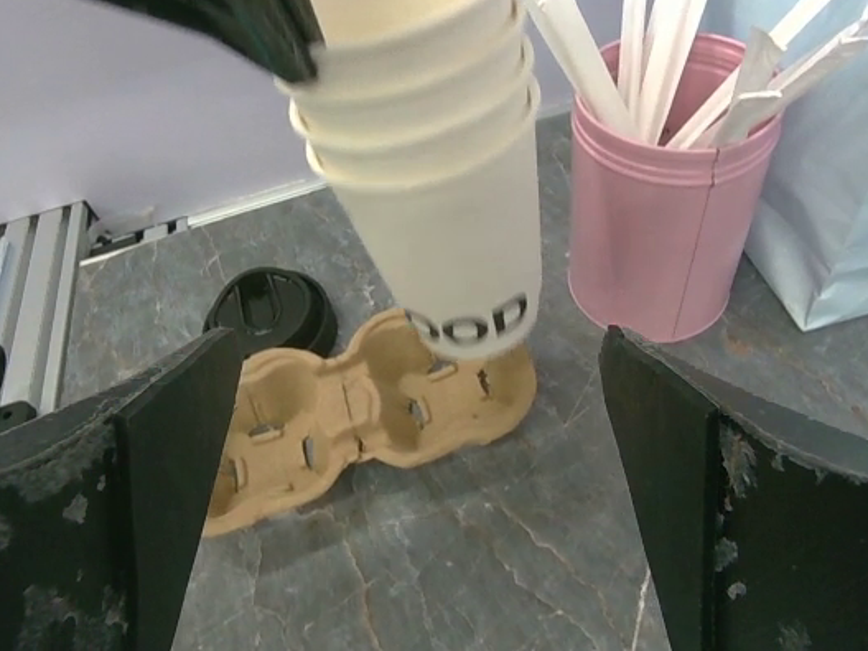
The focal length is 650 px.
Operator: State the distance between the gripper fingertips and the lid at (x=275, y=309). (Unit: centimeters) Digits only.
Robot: 29.9
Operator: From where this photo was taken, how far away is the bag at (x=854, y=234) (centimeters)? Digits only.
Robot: 33.3
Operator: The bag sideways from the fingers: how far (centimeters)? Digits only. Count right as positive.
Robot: 22.5
